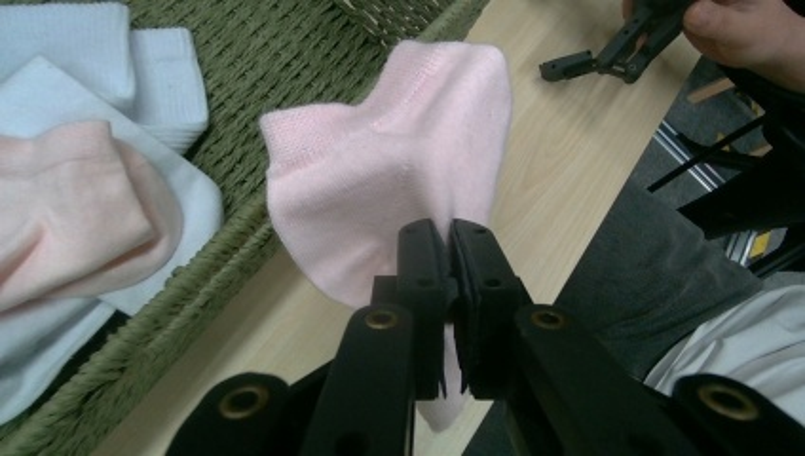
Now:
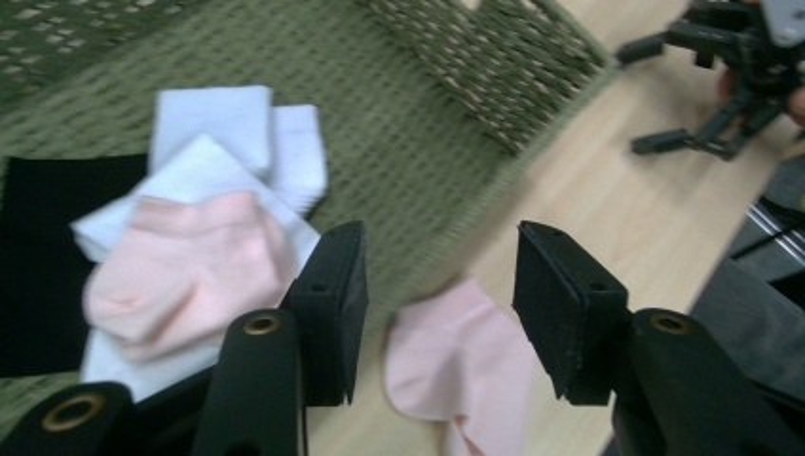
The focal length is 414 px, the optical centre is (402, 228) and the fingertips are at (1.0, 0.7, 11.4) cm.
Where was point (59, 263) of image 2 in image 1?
out of view
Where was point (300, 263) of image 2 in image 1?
[186, 204]
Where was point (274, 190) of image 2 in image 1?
[142, 124]
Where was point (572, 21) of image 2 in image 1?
out of view
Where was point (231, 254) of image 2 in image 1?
[82, 192]
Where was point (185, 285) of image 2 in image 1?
[27, 231]
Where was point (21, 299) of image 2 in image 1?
out of view
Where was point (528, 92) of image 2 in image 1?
[421, 7]
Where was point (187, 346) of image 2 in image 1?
[38, 299]
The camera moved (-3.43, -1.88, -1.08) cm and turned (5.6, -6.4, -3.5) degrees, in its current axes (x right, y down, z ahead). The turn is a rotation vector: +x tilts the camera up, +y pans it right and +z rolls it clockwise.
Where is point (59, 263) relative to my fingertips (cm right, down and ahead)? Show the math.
Same point in image 1: out of view, so can't triangulate
Depth by eye: about 21.7 cm
Right of the camera: about -18.2 cm
Down from the camera: about 1.8 cm
Offset = (right, down, depth) - fingertips = (-18.2, 1.8, 21.7) - (1.0, 0.7, 11.4) = (-19.2, 1.1, 10.3) cm
Would closing now pinch that exact spot? no
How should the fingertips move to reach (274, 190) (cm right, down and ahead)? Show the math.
Same point in image 1: (142, 124)
Lens distortion: small
With the camera's turn undone = (142, 124) rotated by (-5.6, 6.4, 3.5) degrees = (212, 158)
Parallax in x = 212 - 274 = -62 px
Pixels from centre = 212 - 402 = -190 px
Depth = (focal length * move right - pixels from centre * move ahead) / parallax = (414 * (-3.43) - (-190) * (-1.08)) / (-62) = (-1420.02 - 205.2) / (-62) = -1625.22 / (-62) = 26.2 cm
Right of the camera = (x - centre x) * depth / focal length = (274 - 402) * 26.2 / 414 = -8.1 cm
Down from the camera = (y - centre y) * depth / focal length = (190 - 228) * 26.2 / 414 = -2.4 cm
Offset = (right, down, depth) - fingertips = (-8.1, -2.4, 26.2) - (1.0, 0.7, 11.4) = (-9.1, -3.1, 14.8) cm
Would closing now pinch that exact spot? no
